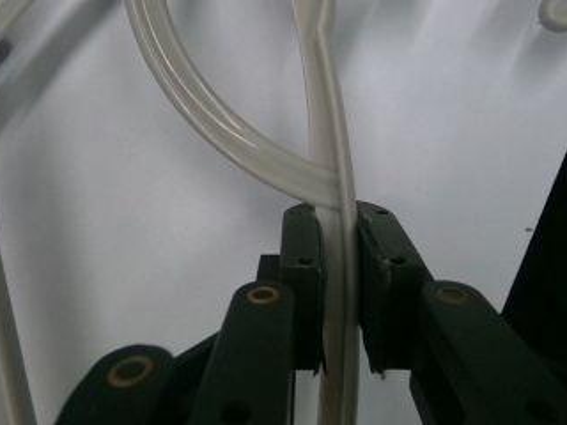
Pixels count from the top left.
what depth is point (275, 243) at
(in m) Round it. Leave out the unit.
0.10
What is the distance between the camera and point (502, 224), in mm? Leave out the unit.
108
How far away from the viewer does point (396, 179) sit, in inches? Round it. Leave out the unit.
4
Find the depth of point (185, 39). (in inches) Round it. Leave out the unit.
5
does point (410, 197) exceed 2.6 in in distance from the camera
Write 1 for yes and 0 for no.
1
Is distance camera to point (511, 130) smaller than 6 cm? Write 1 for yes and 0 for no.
0
